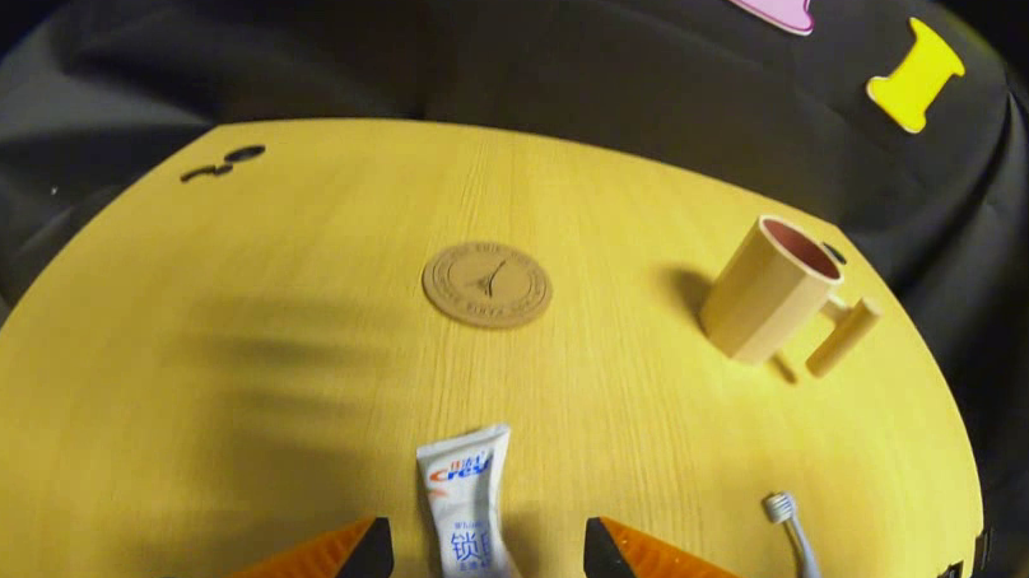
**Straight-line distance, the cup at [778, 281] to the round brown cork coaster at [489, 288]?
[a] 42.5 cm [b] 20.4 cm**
b

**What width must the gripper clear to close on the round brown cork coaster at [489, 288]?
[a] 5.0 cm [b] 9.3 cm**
b

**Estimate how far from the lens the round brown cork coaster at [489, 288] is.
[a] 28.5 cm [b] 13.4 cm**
a

